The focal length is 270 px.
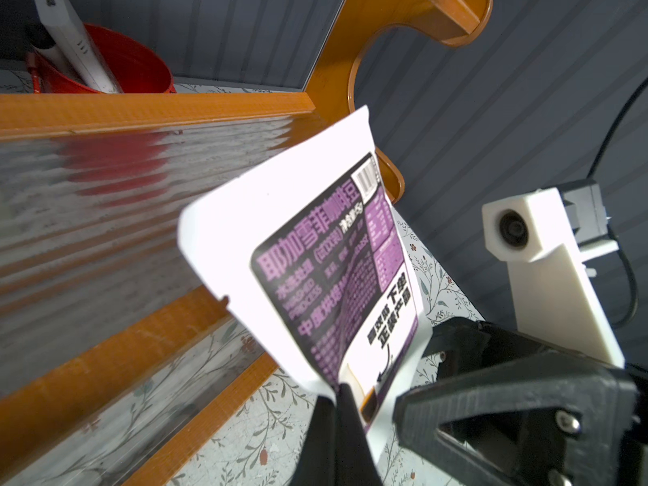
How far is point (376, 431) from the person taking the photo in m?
0.106

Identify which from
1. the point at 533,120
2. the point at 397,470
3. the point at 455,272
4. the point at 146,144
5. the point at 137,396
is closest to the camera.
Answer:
the point at 146,144

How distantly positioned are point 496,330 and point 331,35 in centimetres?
26.3

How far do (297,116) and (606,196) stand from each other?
496 mm

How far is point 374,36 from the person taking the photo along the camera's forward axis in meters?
0.234

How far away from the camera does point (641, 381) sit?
105mm

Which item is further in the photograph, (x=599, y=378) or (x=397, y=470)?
(x=397, y=470)

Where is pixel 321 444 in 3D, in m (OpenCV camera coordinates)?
(-0.001, 0.046, 0.067)

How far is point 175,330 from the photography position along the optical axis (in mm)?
118

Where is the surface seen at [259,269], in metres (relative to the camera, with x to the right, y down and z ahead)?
(-0.015, 0.006, 0.064)

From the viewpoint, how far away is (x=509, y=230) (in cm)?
13.9

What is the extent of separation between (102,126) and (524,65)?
0.563 m

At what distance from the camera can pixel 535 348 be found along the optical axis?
0.137m

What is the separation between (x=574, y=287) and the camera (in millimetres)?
120

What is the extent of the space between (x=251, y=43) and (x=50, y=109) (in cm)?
46.4

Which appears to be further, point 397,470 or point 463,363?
point 397,470

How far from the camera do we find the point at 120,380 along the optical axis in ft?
0.332
